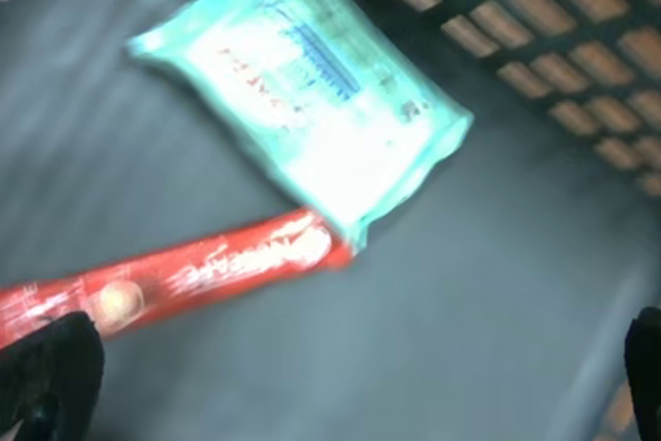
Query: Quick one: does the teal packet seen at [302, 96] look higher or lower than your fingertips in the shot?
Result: higher
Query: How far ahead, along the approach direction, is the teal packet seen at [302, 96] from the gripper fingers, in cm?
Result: 12.6
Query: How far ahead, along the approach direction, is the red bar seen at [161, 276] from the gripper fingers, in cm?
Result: 10.0
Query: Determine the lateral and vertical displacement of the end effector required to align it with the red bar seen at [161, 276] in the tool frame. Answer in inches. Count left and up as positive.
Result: +3.4, -2.6
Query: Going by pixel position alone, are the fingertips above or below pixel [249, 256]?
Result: below
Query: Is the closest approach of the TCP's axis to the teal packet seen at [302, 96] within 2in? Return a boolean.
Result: true
